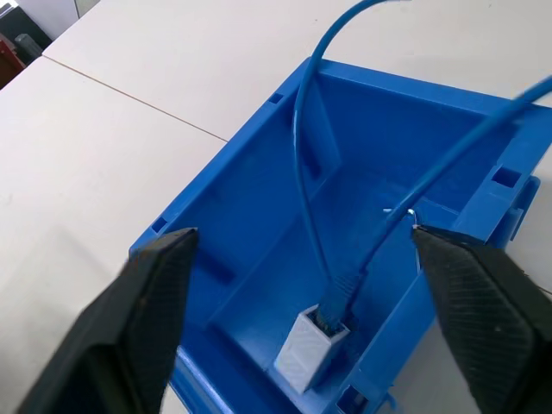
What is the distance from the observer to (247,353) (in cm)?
20.4

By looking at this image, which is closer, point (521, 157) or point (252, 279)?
point (521, 157)

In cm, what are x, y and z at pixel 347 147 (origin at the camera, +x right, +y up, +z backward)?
(5.0, 3.9, -22.4)

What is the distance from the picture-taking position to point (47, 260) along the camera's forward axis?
0.311 metres

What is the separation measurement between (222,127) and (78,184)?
0.557 feet

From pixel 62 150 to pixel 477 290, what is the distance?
45.1 centimetres

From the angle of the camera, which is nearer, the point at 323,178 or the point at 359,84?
the point at 359,84

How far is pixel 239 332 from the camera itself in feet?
0.699

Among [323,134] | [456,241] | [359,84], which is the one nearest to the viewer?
[456,241]

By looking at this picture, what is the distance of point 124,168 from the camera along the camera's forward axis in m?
0.339

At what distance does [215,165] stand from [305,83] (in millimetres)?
66

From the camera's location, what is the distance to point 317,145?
22.0 cm

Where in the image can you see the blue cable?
[298, 165]

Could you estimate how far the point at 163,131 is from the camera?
1.139ft

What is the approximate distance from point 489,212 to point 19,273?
1.233ft

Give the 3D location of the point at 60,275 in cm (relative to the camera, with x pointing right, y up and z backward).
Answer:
(-18.5, -6.0, -29.4)

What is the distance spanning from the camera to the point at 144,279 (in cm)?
6.9

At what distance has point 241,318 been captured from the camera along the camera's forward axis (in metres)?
0.217
